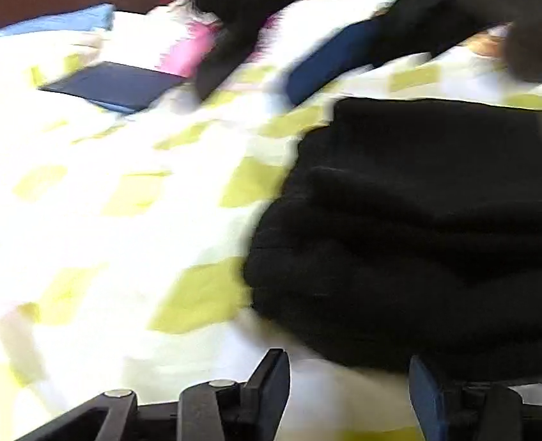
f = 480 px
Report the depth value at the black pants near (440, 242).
168 mm
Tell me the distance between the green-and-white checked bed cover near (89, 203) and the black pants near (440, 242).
292 mm
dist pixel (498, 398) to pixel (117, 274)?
250 mm
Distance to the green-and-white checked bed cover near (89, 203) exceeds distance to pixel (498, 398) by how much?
284 mm
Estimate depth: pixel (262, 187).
323 mm
